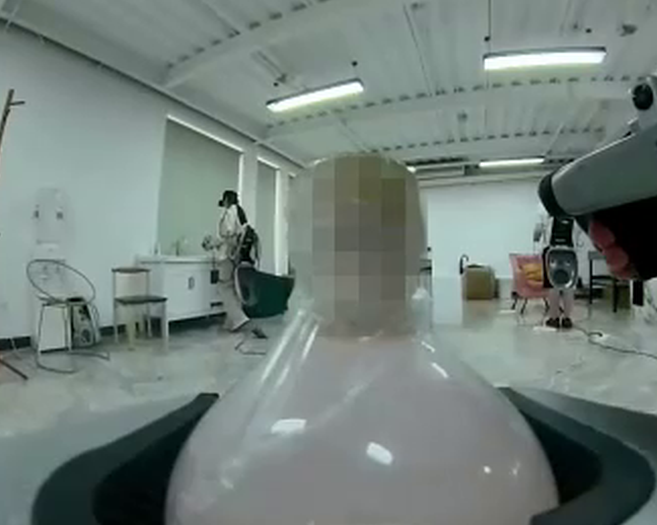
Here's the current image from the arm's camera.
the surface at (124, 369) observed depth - 188.3 centimeters
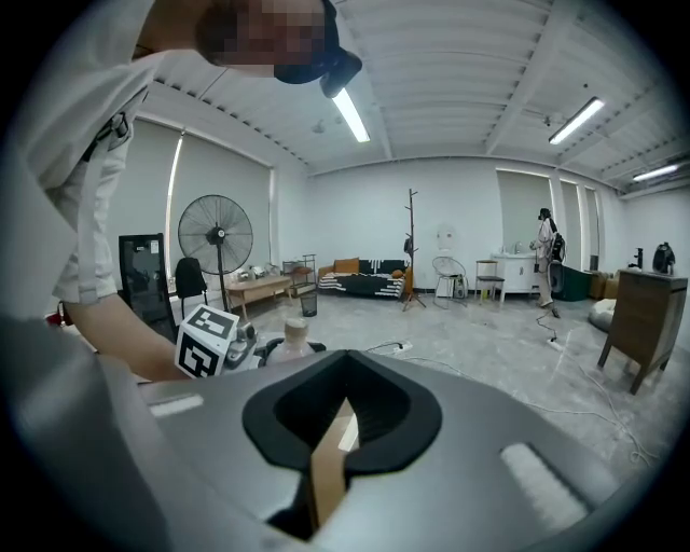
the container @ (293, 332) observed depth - 19.7 centimeters
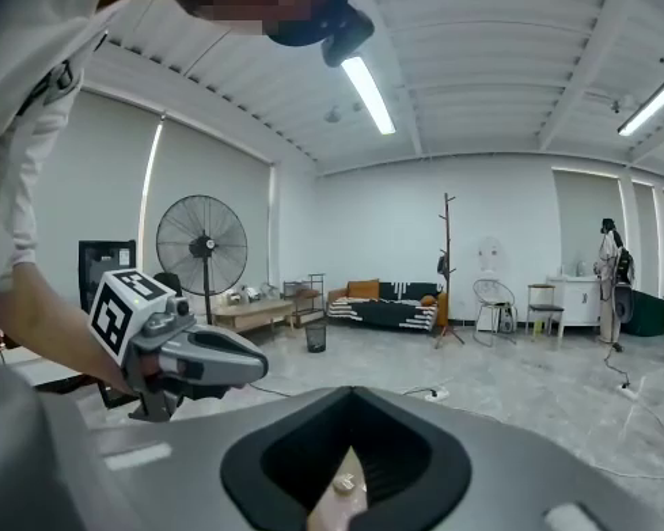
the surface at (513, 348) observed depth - 166.4 centimeters
